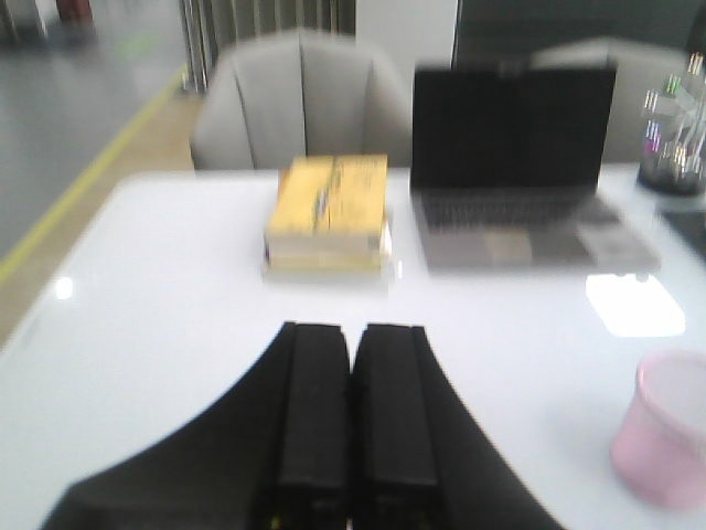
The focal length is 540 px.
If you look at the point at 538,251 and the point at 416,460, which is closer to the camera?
the point at 416,460

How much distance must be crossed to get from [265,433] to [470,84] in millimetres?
780

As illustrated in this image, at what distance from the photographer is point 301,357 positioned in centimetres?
10.1

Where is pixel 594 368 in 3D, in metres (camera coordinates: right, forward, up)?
(0.250, 0.568, -0.133)

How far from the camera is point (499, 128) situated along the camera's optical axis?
0.82 meters

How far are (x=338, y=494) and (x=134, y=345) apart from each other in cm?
58.5

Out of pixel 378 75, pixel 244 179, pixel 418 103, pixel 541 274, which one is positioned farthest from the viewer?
pixel 378 75

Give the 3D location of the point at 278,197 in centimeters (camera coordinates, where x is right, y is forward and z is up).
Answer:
(-11.1, 79.7, 6.4)

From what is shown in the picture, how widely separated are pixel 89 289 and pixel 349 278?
322 mm

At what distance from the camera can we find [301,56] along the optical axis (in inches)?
45.94

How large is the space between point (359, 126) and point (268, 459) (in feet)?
3.76

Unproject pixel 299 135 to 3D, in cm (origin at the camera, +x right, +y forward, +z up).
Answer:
(-12.0, 119.9, 23.3)

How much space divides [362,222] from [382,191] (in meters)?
0.09

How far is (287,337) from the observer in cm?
10.9

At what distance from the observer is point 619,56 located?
1.09m

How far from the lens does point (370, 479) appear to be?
0.234 ft

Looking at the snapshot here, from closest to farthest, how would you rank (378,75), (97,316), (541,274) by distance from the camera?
(97,316) → (541,274) → (378,75)

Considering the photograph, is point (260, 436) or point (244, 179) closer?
point (260, 436)

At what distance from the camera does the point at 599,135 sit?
2.737 ft

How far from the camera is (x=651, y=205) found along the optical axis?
0.85 m

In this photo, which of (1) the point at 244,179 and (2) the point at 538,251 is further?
(1) the point at 244,179

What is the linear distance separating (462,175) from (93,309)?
55.4 centimetres

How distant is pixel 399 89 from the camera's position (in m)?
1.13
